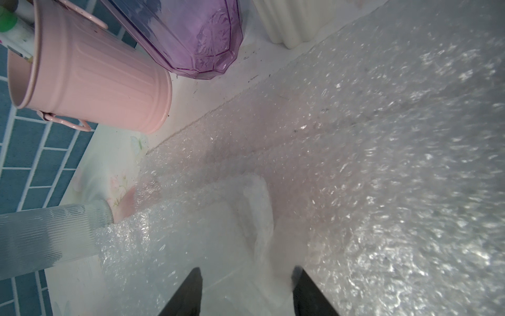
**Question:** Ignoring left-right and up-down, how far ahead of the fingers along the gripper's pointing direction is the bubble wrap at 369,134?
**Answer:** 53 mm

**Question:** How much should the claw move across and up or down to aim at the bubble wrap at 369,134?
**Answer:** right 82 mm, then up 52 mm

